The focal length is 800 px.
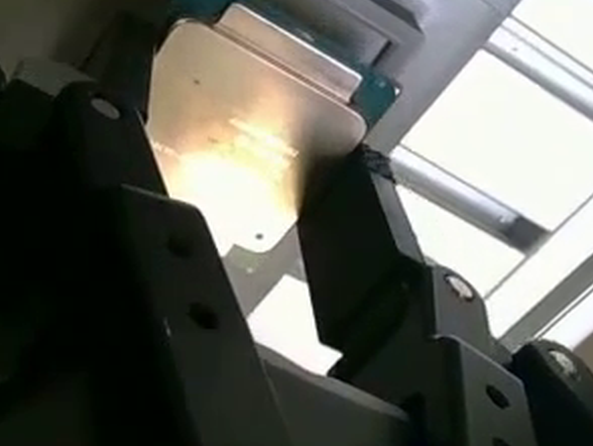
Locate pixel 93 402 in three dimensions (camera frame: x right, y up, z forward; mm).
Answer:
(-19, -17, 74)

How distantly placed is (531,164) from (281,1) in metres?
0.086

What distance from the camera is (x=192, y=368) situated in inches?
2.82

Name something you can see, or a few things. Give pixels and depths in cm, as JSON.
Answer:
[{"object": "cpu", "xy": [249, 118], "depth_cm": 14.9}]

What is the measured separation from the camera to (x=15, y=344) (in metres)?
0.094

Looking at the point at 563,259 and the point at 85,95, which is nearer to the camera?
the point at 85,95

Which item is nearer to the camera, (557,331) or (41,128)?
(41,128)

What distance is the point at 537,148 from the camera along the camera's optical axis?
20.4cm

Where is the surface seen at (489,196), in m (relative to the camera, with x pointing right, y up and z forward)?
(0.049, 0.007, 0.212)

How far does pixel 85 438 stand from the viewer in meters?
0.071

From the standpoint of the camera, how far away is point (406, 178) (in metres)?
0.206

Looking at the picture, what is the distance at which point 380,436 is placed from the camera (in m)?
0.090

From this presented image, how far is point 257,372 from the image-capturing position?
7.7cm

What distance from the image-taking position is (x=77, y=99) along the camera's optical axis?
0.107 metres

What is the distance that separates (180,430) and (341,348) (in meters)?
0.072

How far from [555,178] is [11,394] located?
16.8cm

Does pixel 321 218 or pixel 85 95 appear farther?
pixel 321 218

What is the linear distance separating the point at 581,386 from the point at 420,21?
0.283 ft
